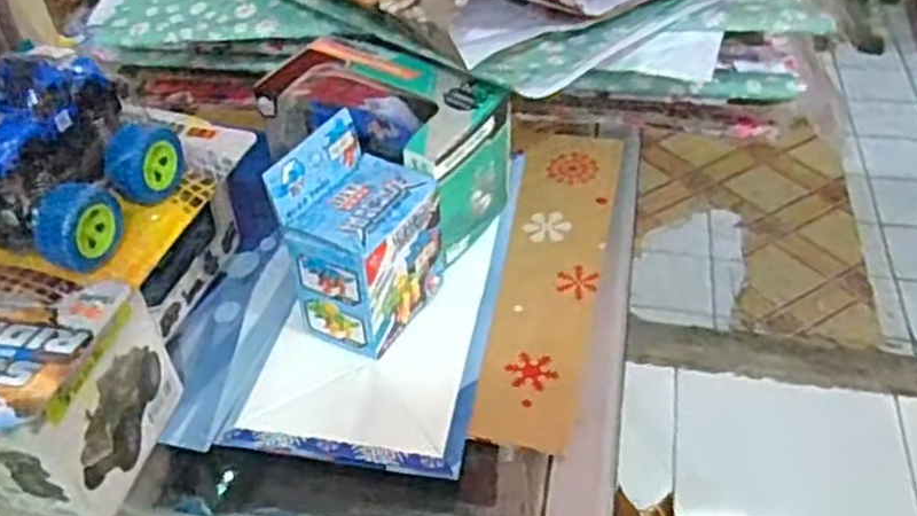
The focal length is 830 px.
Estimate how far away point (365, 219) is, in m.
0.418
